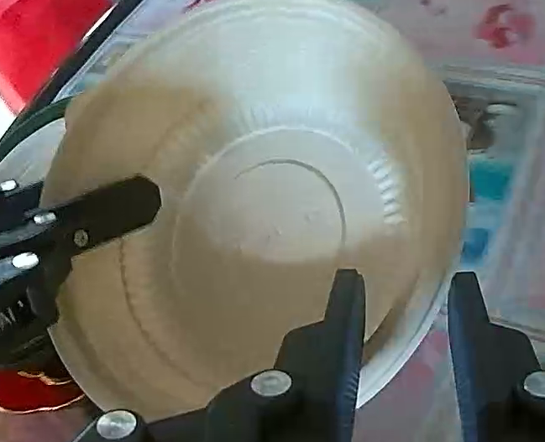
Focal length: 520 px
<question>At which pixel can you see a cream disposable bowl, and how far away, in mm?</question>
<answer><257, 189>, 191 mm</answer>
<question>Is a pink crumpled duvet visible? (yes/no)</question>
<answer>no</answer>
